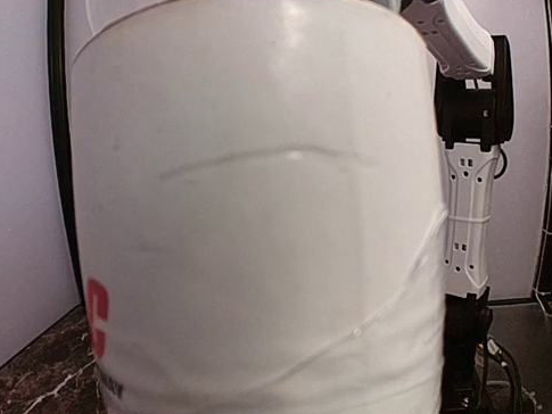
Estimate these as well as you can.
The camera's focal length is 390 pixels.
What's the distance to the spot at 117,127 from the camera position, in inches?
roughly 2.1 inches
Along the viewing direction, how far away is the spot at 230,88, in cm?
roughly 5.0 centimetres
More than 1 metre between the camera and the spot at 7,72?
no
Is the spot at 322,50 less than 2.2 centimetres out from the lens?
no
